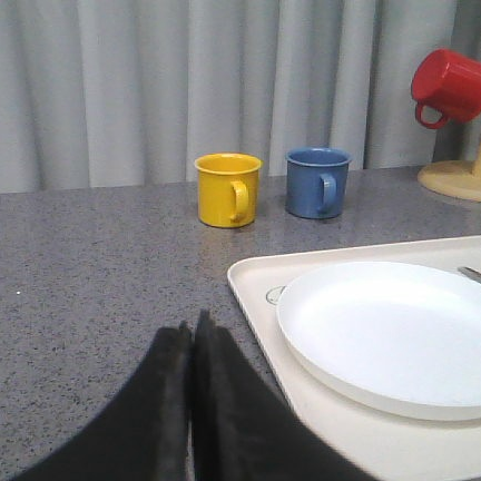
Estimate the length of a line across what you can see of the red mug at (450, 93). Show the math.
Real span ~ 9.3 cm
Edge pixels: (438, 127), (464, 55)
Span in the image = sqrt((464 - 438)**2 + (127 - 55)**2) = 77 px
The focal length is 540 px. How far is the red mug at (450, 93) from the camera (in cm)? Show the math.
Distance from the camera = focal length * real span / span in the image = 540 * 9.3 / 77 = 65.2 cm
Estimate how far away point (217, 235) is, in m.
0.611
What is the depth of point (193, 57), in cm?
72.7
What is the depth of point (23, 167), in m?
0.744
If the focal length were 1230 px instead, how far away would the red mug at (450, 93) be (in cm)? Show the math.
Distance from the camera = focal length * real span / span in the image = 1230 * 9.3 / 77 = 148.6 cm
